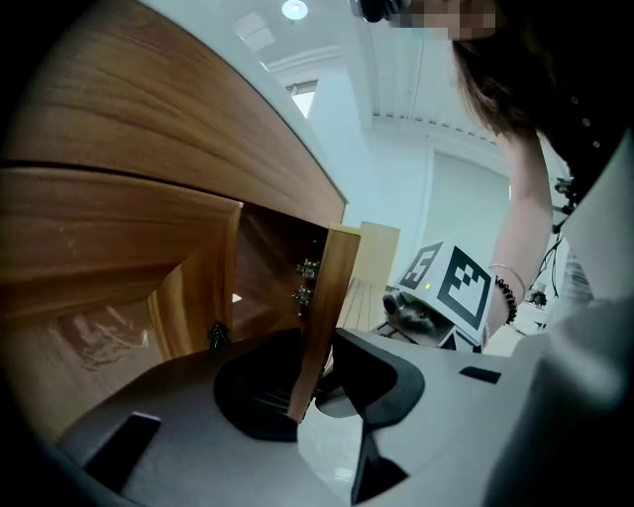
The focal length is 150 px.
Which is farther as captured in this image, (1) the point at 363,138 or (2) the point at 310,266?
(1) the point at 363,138

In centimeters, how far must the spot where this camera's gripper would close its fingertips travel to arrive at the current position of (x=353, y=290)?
171.0

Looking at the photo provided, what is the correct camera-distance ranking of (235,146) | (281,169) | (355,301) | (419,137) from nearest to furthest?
(235,146), (281,169), (355,301), (419,137)

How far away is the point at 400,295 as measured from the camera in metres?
0.14

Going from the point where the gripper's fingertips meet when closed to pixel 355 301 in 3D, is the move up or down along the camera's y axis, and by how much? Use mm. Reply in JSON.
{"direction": "down", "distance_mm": 410}

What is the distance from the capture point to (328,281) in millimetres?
96

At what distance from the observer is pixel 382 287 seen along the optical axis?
7.225ft

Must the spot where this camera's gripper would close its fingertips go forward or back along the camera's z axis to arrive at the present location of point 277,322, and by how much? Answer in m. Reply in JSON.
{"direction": "forward", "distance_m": 0.257}

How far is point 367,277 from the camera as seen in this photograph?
7.510 feet

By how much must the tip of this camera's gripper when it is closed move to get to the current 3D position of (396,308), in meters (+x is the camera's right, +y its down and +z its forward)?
(0.076, 0.002, 0.029)

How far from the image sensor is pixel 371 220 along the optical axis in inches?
88.13

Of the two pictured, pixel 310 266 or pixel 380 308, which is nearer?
pixel 310 266

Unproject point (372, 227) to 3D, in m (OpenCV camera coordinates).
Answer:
(0.890, -0.444, 2.226)

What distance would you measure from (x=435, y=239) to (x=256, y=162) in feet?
8.72

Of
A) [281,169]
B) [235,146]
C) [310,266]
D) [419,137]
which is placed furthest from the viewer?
[419,137]

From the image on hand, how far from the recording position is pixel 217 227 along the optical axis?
2.92 inches

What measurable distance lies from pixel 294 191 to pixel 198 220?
9.5cm

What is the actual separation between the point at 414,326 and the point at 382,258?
2293 millimetres

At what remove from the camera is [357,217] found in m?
2.31

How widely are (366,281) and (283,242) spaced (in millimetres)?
2144

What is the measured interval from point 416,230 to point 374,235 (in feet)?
2.15

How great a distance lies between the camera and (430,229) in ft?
6.42

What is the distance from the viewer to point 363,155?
2.16 m

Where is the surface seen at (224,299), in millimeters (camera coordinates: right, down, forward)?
(-59, 29, 86)

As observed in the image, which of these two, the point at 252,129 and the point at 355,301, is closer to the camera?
the point at 252,129

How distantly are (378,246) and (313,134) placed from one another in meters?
2.30

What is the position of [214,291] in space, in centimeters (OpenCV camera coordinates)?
(-6.2, 2.2, 8.0)
